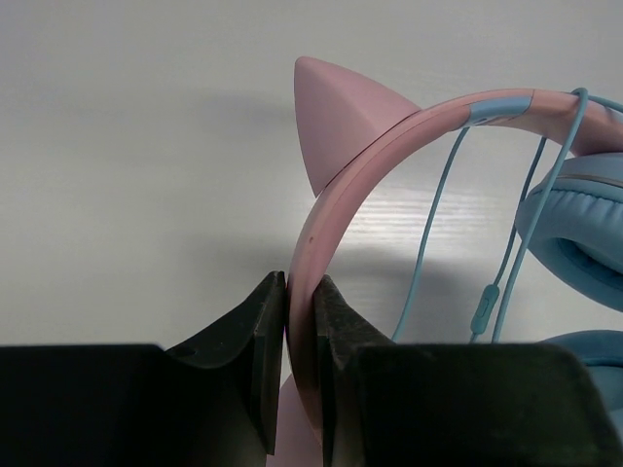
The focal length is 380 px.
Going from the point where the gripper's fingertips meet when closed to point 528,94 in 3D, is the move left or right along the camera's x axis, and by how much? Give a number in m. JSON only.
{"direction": "right", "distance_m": 0.079}

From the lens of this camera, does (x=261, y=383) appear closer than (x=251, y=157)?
Yes

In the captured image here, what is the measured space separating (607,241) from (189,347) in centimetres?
13.9

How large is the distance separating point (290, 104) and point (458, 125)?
187mm

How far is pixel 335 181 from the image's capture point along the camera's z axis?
0.126 meters

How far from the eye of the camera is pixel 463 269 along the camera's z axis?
27.3 centimetres

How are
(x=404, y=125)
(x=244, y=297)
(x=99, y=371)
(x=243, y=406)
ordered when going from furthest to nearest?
1. (x=244, y=297)
2. (x=404, y=125)
3. (x=243, y=406)
4. (x=99, y=371)

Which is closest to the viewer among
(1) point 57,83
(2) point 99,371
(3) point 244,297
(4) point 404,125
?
(2) point 99,371

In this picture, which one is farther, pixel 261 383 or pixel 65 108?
pixel 65 108

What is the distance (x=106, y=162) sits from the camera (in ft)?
0.880

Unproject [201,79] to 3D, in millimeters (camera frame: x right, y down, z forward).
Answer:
(-86, -121, 287)

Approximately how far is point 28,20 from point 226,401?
362 mm

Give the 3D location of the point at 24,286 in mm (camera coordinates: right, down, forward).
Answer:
(-189, 31, 246)

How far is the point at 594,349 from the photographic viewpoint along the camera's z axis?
0.543 ft

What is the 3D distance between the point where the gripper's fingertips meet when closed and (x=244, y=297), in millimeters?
117

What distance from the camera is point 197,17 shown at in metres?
0.298

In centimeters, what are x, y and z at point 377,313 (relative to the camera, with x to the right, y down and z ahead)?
(4.3, 5.1, 26.2)

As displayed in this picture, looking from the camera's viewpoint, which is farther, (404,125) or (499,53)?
(499,53)

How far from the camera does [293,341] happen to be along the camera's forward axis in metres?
0.124

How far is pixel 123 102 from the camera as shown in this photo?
0.914ft

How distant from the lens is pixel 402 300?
265 mm

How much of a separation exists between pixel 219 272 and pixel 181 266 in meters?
0.026

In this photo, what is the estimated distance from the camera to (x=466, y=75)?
1.007 ft

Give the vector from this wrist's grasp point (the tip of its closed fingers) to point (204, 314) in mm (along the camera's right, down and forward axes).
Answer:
(-67, 34, 103)

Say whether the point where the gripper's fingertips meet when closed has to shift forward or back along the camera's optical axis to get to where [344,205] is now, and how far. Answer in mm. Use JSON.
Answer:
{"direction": "back", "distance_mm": 26}

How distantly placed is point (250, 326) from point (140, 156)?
22.5 cm

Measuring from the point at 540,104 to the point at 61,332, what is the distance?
0.286 meters
